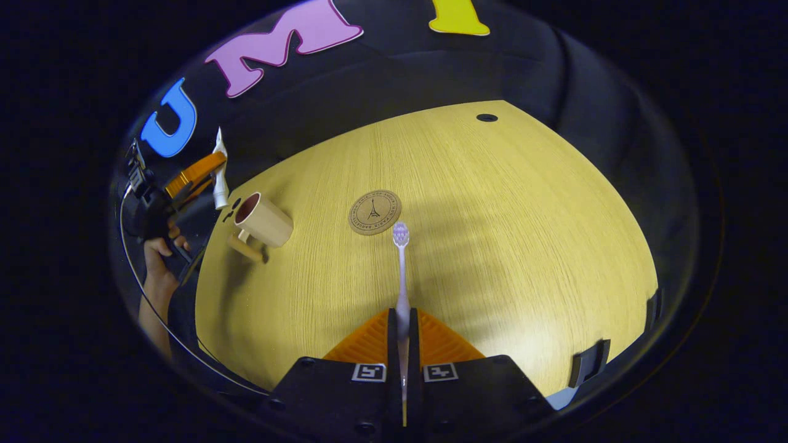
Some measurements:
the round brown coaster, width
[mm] approximately 92 millimetres
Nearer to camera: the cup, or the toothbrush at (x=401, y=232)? the toothbrush
